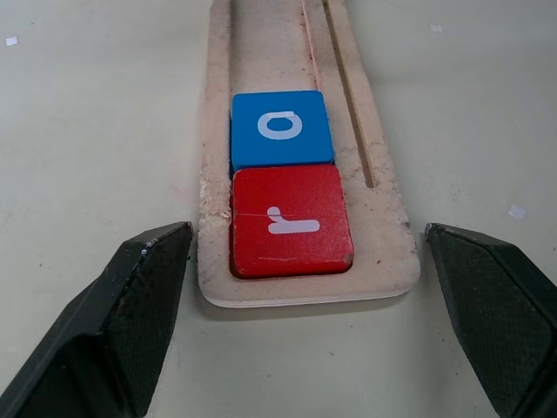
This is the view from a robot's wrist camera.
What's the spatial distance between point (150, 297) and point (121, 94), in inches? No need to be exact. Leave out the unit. 4
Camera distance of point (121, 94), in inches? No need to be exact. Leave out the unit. 5
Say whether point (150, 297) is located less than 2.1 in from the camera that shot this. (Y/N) N.
